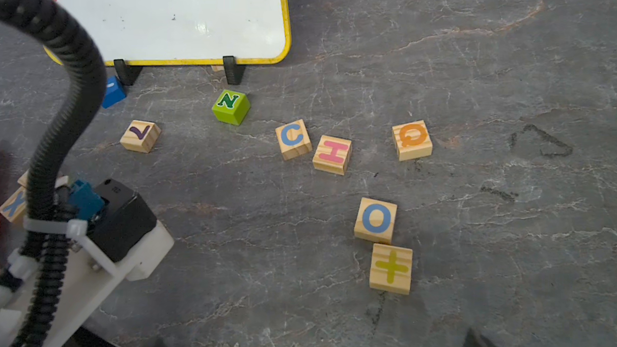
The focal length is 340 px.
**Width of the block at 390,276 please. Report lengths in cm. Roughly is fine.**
~3 cm

